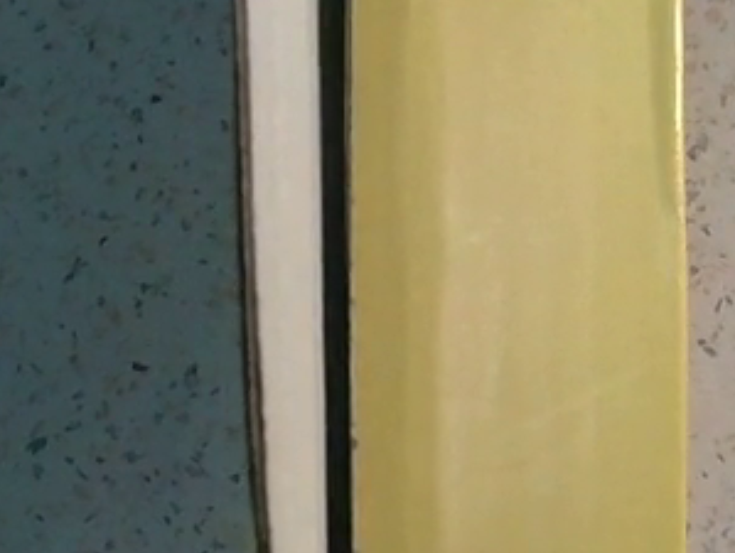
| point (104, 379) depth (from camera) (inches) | 8.7 |
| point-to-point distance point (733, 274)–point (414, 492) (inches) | 6.0 |
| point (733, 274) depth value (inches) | 7.9 |
